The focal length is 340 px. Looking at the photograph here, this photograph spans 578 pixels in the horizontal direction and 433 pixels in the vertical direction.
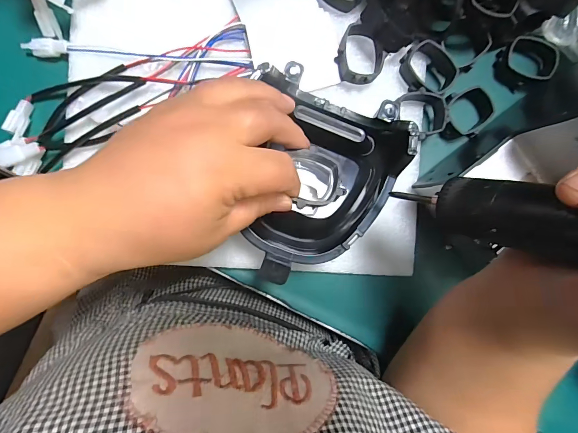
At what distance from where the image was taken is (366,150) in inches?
10.97

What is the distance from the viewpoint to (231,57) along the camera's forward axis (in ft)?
0.948

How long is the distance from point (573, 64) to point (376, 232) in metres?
0.229

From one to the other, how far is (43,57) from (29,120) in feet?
0.181

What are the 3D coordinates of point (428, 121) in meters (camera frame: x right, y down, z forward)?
(0.132, -0.089, 0.313)

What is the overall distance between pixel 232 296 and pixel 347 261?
11.7 cm

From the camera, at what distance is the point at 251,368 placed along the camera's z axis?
0.710 ft

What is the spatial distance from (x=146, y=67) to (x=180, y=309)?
20.6 centimetres

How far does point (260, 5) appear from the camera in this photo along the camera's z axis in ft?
0.952

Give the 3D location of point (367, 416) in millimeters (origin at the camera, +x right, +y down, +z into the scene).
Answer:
(48, 123, 205)

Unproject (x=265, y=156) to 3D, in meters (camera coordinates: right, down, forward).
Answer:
(-0.012, -0.032, 0.177)

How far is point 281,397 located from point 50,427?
116 millimetres

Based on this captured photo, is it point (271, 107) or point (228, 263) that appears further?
point (228, 263)

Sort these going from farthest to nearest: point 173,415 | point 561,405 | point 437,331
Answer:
point 561,405 → point 437,331 → point 173,415

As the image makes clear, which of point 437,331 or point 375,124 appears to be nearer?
point 437,331

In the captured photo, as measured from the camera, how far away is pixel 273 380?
212 millimetres

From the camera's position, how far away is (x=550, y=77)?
0.991 feet

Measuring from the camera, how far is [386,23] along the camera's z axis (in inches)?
10.58

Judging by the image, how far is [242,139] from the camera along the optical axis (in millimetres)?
172

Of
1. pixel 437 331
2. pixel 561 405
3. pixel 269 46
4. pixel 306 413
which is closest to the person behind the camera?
pixel 306 413

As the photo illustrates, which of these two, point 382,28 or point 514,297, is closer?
point 514,297

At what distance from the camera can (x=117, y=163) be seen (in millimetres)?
168

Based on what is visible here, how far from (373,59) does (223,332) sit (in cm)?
26.2
